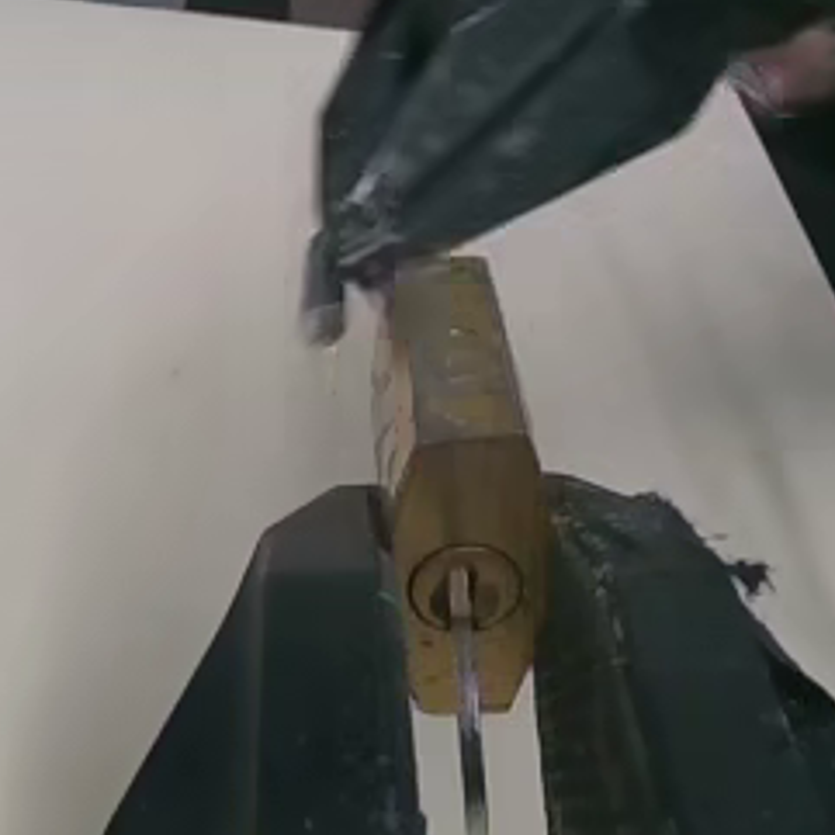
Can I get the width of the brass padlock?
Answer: Maybe 1 cm.
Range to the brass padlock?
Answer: Depth: 9 cm.
